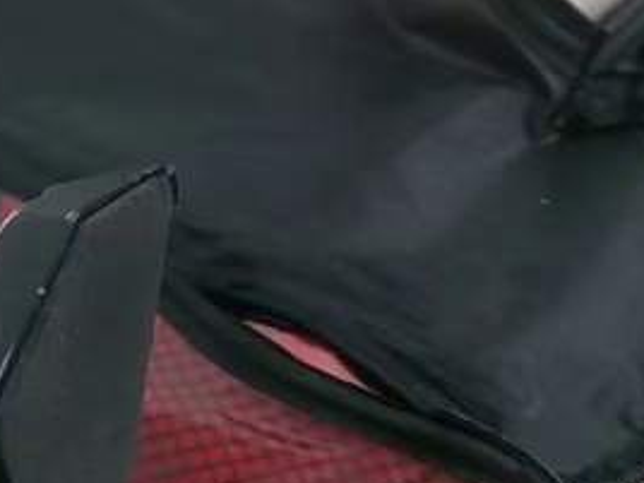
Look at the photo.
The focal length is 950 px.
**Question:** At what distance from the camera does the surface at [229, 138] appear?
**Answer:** 27.2 centimeters.

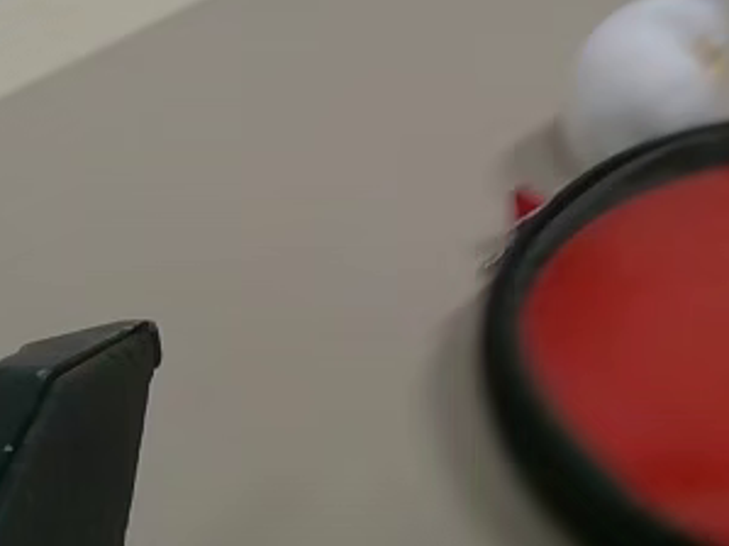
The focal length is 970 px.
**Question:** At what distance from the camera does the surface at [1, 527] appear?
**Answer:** 6.5 centimeters.

